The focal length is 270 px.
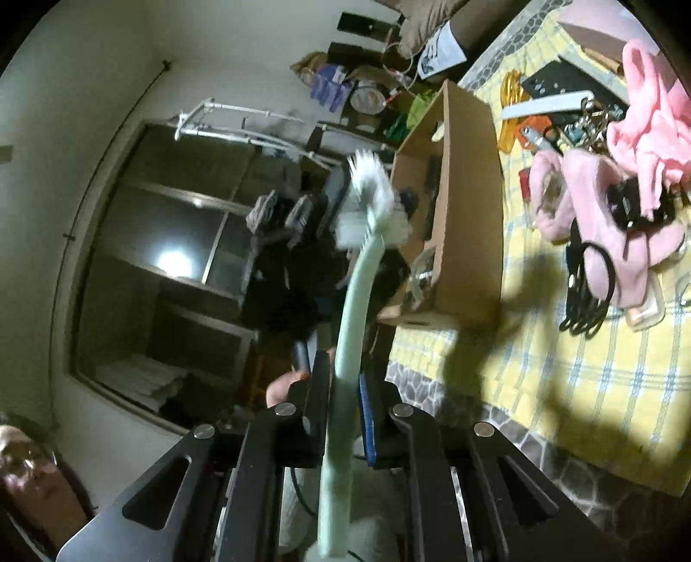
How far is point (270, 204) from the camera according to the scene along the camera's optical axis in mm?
1247

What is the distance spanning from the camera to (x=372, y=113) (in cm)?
155.1

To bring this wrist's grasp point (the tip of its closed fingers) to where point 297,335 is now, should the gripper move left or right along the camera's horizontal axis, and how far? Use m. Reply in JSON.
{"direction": "left", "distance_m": 0.034}

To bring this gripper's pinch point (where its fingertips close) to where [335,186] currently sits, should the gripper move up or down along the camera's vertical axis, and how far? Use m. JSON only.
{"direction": "up", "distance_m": 0.094}

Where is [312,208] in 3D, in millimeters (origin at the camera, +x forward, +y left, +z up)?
(155, 16, 47)

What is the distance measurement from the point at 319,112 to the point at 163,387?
2.95 meters

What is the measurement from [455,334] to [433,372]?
2.50 inches

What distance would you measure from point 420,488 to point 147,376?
3.12 m

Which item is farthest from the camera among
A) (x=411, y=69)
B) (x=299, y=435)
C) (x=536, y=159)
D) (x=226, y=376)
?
(x=226, y=376)

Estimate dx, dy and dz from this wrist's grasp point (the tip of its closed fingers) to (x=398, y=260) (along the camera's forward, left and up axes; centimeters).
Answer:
(7.7, -4.6, 5.8)

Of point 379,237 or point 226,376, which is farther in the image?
point 226,376

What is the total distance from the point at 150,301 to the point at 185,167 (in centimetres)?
143.0

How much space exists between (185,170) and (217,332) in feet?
4.97

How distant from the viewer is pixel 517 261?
0.771 feet

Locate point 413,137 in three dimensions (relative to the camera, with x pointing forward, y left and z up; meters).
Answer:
(0.455, -0.148, 0.297)

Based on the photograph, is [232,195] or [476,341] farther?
[232,195]

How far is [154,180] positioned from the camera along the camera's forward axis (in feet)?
5.32

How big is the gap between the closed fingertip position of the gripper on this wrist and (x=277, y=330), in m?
0.09

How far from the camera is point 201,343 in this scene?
7.771ft

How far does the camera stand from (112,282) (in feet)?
6.69

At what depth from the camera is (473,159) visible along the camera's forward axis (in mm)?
275

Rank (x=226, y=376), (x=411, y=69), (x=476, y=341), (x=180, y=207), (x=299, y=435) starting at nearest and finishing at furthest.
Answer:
1. (x=299, y=435)
2. (x=476, y=341)
3. (x=411, y=69)
4. (x=180, y=207)
5. (x=226, y=376)

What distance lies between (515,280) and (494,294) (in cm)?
2.9

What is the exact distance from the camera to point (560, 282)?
172 millimetres

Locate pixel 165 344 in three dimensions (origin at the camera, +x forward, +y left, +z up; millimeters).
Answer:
(2326, 1823, -604)

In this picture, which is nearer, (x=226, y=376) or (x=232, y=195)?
(x=232, y=195)

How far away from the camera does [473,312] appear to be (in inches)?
9.54
